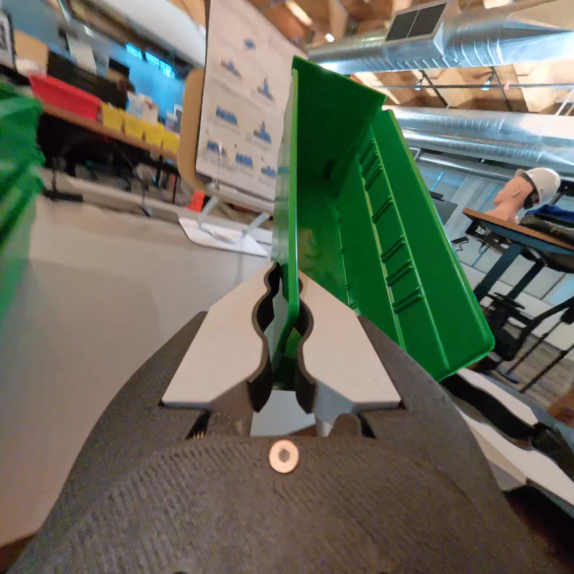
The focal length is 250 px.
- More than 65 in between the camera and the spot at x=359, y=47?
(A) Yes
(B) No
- A
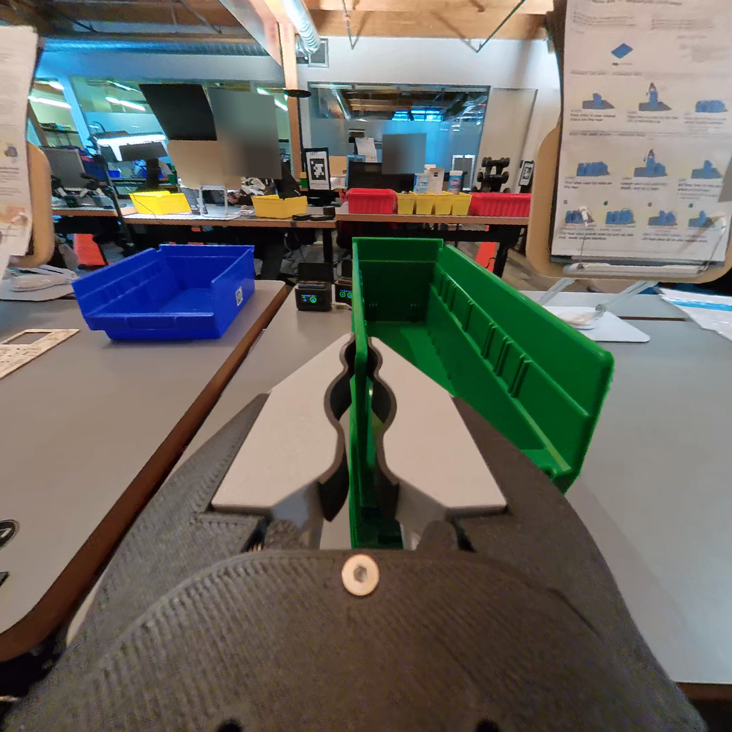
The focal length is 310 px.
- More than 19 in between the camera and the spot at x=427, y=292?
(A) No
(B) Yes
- A
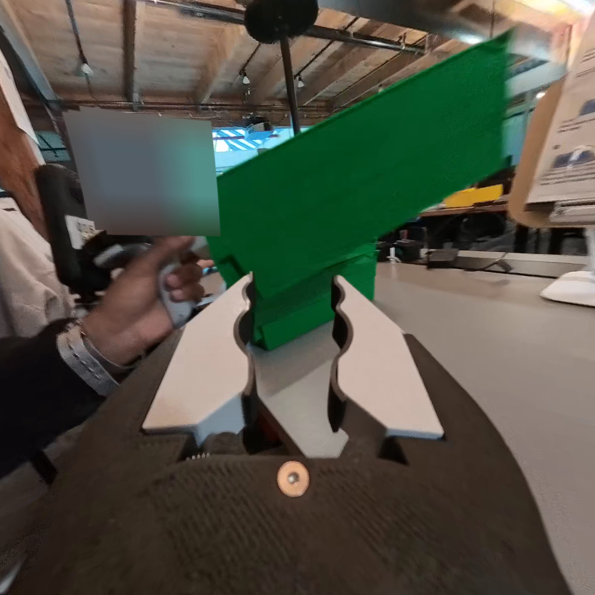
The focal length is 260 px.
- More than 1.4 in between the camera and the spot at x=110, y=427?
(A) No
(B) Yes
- B
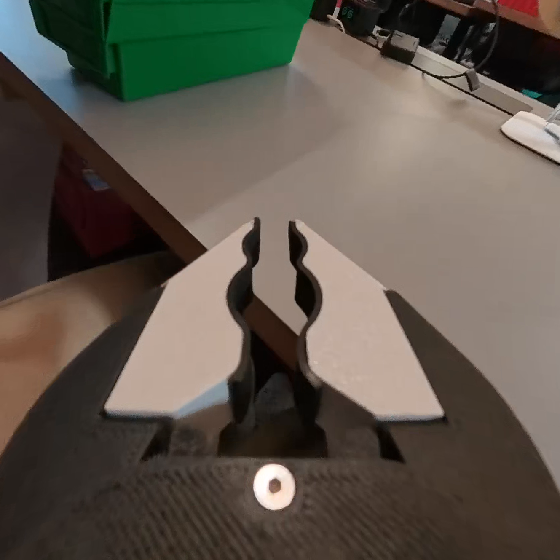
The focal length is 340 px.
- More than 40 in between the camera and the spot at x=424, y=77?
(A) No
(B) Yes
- A
